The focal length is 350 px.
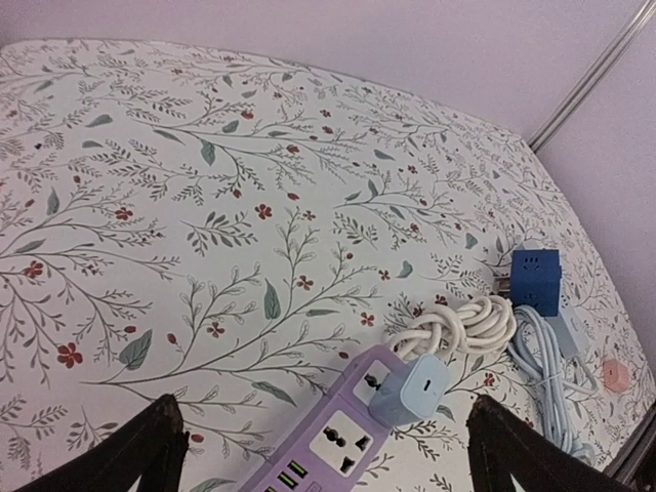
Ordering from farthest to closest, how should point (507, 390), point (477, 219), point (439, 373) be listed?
point (477, 219) > point (507, 390) > point (439, 373)

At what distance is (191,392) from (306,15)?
518mm

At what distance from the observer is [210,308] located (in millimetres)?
250

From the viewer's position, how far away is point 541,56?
58.5 centimetres

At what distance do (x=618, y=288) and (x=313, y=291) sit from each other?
0.74 metres

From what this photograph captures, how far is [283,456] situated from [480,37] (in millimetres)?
697

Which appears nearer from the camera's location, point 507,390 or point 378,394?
point 378,394

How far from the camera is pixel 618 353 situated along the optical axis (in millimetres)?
436

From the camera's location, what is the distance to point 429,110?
0.62 m

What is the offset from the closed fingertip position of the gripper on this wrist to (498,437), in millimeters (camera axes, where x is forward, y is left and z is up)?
(-19, -45, 2)

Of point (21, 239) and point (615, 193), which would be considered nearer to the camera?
point (21, 239)

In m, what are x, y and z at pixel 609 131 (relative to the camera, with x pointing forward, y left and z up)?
(0.615, -0.678, 0.260)

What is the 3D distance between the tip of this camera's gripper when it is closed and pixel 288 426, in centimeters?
15.1

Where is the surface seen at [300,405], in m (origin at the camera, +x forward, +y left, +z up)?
(0.232, 0.017, -0.118)

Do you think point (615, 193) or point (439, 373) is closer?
point (439, 373)

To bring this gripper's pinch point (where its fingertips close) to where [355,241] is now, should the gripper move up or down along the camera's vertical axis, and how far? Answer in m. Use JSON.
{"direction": "up", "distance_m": 0.052}

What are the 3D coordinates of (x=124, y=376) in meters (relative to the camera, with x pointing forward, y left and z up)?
(0.195, 0.134, -0.091)

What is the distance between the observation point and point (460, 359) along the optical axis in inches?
12.15

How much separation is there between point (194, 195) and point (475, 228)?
0.35 meters

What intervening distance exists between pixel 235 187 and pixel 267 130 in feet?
0.34

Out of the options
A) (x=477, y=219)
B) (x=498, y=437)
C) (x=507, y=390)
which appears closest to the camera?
(x=498, y=437)

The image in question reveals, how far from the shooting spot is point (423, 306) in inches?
12.95

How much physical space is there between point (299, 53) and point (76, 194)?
415mm

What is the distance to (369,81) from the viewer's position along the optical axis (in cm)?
58.8

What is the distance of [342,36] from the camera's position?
1.654 ft

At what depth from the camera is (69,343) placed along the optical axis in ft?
0.62

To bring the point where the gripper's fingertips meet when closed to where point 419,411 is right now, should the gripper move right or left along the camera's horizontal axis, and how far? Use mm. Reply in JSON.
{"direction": "right", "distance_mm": 55}
